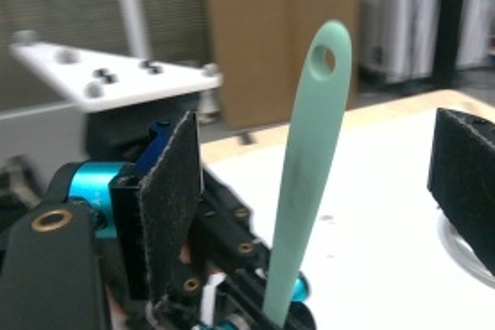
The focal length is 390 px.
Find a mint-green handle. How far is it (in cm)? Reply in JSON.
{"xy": [298, 201], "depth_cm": 11.4}
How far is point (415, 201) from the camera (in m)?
0.452
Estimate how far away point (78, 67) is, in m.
0.161
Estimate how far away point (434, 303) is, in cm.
32.7
